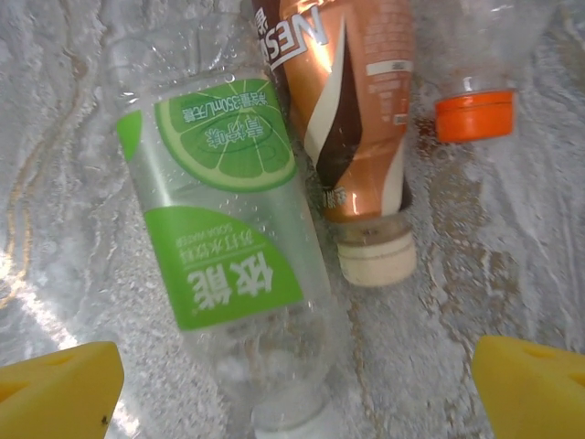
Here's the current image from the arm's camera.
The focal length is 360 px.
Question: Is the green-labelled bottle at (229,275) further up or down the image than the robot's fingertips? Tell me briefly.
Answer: In the image, the green-labelled bottle at (229,275) appears further up.

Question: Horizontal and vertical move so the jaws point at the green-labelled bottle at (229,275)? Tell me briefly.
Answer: The move is 2.1 centimeters left and 0.9 centimeters up.

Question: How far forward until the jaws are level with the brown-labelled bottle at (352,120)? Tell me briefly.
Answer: It's 5.6 centimeters.

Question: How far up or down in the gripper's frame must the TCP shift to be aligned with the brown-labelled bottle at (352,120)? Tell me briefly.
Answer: Go 5.1 centimeters up.

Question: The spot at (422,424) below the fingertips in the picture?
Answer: Yes.

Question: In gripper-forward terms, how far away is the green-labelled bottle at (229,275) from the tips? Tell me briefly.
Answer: Something like 2.4 centimeters.

